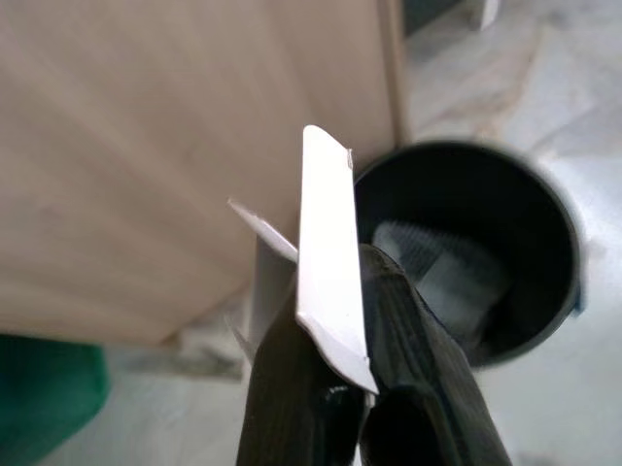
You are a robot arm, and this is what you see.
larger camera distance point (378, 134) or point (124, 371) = Point (124, 371)
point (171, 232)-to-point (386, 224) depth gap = 146mm
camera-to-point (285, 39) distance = 354mm
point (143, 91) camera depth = 323mm
